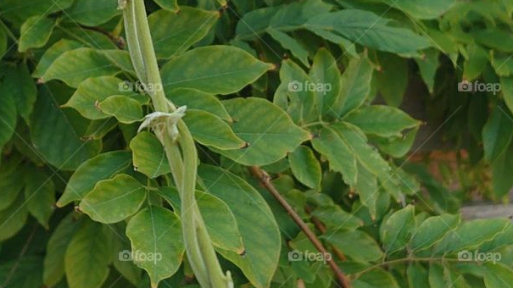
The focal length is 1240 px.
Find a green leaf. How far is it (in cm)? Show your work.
Position in the image: (248, 225)
Endpoints: (214, 165), (271, 280)
Apparent size = √((271 - 214)² + (280 - 165)²) = 128 px
Physical size ≈ 7.3 cm
Depth = focal length · physical size / apparent size = 1240 · 7.3 / 128 = 70.7 cm
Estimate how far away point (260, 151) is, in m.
0.726
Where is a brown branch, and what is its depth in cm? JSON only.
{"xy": [339, 278], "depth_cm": 87.3}
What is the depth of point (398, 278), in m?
0.904
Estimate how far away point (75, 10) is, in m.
0.801
